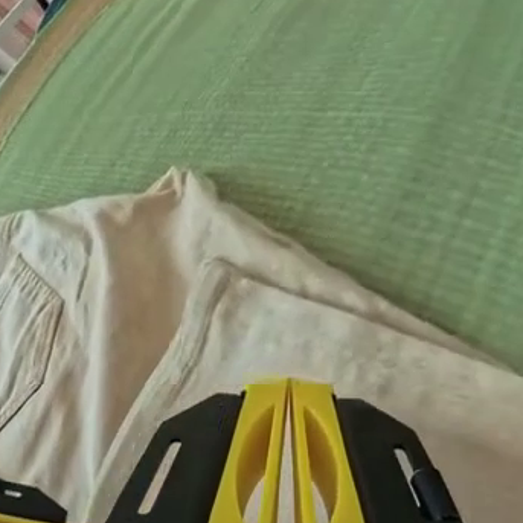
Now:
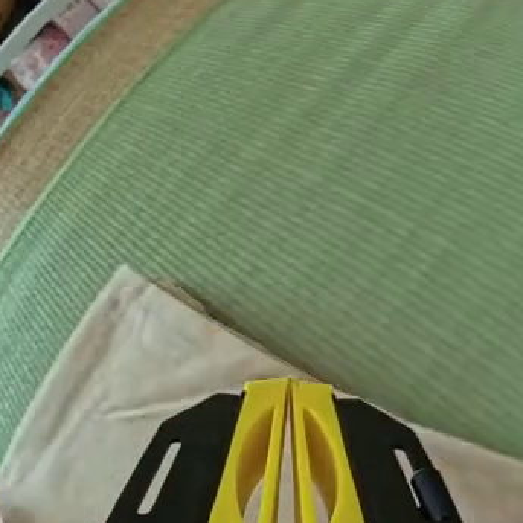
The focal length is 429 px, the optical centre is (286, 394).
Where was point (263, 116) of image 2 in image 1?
[89, 99]
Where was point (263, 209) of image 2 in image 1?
[82, 148]
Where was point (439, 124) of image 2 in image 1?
[182, 54]
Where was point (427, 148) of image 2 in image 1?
[173, 70]
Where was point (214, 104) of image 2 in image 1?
[65, 105]
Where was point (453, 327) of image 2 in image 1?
[175, 151]
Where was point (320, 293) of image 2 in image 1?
[106, 174]
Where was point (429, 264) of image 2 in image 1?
[164, 127]
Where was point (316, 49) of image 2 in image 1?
[124, 47]
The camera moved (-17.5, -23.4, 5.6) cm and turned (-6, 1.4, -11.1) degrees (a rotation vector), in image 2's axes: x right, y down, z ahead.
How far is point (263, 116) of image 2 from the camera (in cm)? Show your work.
Same point in image 1: (89, 99)
Lens distortion: too large to triangulate
Depth ~ 37.2 cm
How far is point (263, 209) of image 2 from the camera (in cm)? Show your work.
Same point in image 1: (82, 148)
Lens distortion: too large to triangulate
Depth ~ 34.8 cm
